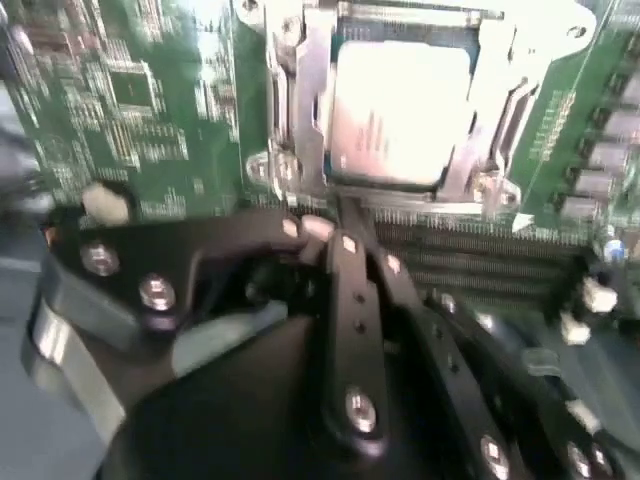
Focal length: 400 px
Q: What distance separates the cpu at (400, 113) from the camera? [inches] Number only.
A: 5.0
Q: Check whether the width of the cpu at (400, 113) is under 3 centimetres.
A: No.
